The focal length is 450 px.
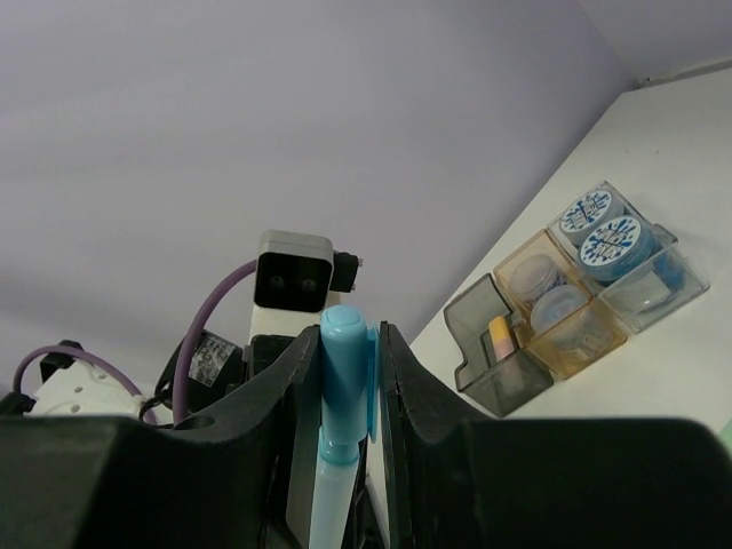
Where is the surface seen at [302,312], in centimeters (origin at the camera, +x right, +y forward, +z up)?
(-3.9, 26.8, -2.1)

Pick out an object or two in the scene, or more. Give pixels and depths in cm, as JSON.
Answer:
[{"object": "orange stick", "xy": [502, 335], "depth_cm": 53.4}, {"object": "amber box", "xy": [572, 315], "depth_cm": 40.3}]

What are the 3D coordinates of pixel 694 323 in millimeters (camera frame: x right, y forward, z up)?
(275, 376, -38)

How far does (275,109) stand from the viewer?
0.652 metres

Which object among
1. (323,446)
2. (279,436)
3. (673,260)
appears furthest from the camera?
(673,260)

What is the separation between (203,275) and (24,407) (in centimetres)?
32.6

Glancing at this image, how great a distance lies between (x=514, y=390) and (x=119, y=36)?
2.163ft

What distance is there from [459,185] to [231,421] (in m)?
0.698

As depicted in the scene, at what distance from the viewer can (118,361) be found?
0.690 m

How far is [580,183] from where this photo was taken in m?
0.654

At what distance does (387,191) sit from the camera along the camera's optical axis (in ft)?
2.330

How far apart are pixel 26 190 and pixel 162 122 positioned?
0.675 ft

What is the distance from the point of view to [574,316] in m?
0.404

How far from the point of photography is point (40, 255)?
0.635m

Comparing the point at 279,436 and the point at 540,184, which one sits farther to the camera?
the point at 540,184

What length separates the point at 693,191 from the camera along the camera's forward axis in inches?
18.53

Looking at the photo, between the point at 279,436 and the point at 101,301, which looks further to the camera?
the point at 101,301

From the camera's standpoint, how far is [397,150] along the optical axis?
2.290ft
